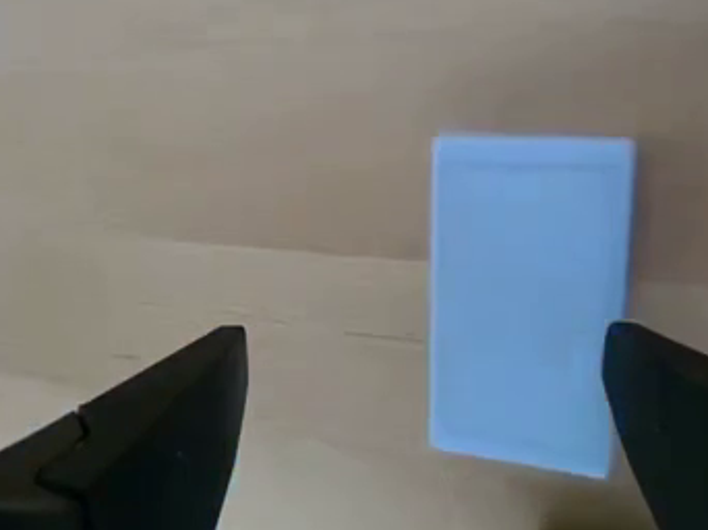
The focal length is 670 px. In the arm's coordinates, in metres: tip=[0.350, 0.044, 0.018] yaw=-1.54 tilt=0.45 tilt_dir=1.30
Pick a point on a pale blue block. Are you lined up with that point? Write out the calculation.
Pale blue block: pixel (531, 193)
Where the gripper would land: (464, 323)
Error right in the image: about 0.010 m
Error up in the image: about 0.025 m
Image right, in the arm's axes = (cos(yaw), sin(yaw)) = (cos(-1.54), sin(-1.54)) = (0.031, -1.000)
Image up, in the arm's axes = (-sin(yaw), cos(yaw)) = (1.000, 0.031)
Move = error right * image right + error up * image up = 0.010 * (0.031, -1.000) + 0.025 * (1.000, 0.031) = (0.025, -0.009) m
New position = tip + move = (0.350, 0.044) + (0.025, -0.009) = (0.375, 0.035) m
Distance to move = sqrt(0.025^2 + (-0.009)^2) = 0.027 m
Lined up (within 0.02 m)? 0.027 >= 0.02, so no
